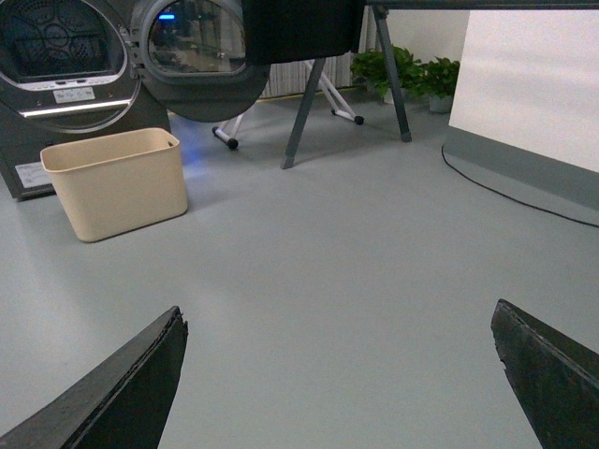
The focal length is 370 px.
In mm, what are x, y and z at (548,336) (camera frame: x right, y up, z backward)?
(55, -24, -82)

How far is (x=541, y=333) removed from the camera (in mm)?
83

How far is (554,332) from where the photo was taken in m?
0.085

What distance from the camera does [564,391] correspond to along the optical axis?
7.6 cm

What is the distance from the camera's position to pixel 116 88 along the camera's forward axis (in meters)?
1.363

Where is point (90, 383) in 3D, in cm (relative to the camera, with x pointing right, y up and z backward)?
(-4.0, -3.0, -7.1)

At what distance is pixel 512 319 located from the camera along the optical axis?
9.1cm

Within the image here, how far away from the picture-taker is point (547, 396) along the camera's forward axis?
80 millimetres

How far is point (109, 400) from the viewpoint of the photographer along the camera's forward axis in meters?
0.067

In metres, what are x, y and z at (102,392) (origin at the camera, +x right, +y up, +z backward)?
(-0.036, -0.030, -0.068)

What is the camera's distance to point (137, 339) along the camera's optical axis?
0.085 m

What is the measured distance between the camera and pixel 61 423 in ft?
0.203
